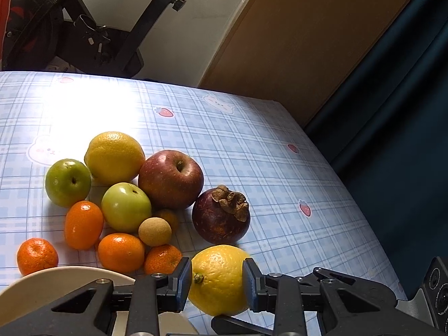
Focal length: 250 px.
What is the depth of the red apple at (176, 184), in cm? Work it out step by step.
Real span ≈ 6.2 cm
Edge pixels: (148, 158), (194, 201)
Span in pixels = √((194 − 148)² + (201 − 158)²) = 63 px
Depth = focal length × real span ÷ span in pixels = 250 × 6.2 ÷ 63 = 24.6 cm
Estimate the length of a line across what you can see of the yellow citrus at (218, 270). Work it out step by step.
Real span ≈ 4.8 cm
Edge pixels: (217, 315), (220, 245)
Span in pixels = √((220 − 217)² + (315 − 245)²) = 70 px
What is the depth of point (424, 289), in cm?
14.9
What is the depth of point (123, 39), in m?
0.758
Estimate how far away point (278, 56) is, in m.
0.531
